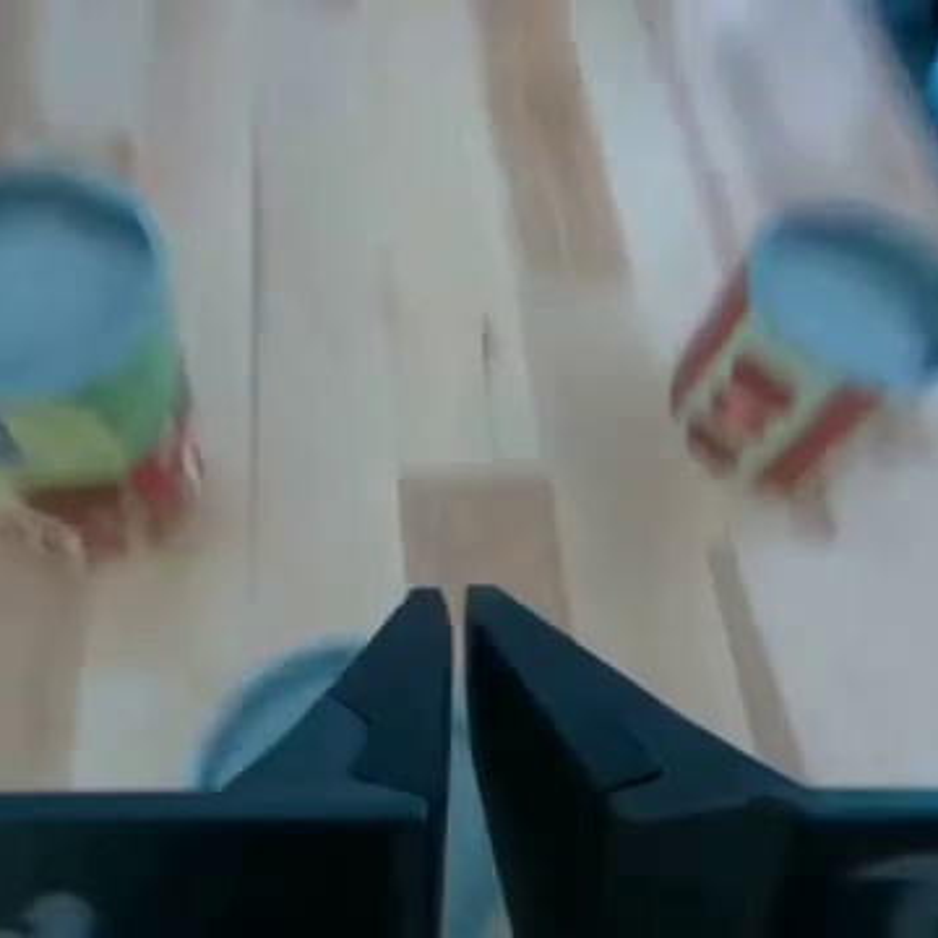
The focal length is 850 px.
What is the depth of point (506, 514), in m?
0.25
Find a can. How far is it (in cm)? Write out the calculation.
Position in the image: (832, 324)
Opposite edges: (745, 261), (866, 414)
Size in the image = √((866 - 745)² + (414 - 261)²) = 195 px
Actual size ≈ 5.1 cm
Distance = focal length · actual size / size in the image = 850 · 5.1 / 195 = 22.2 cm
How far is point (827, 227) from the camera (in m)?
0.24
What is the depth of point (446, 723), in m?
0.07
